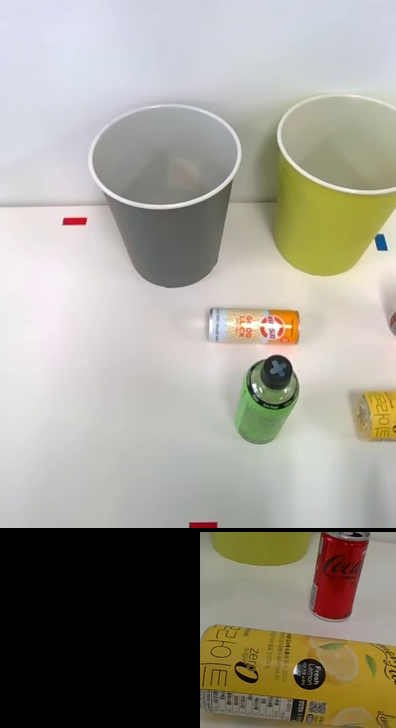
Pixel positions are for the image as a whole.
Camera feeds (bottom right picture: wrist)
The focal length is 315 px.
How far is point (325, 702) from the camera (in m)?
0.21
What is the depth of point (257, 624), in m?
0.34
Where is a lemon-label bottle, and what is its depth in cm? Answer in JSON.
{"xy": [313, 681], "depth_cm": 21.0}
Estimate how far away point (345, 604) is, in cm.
35.4
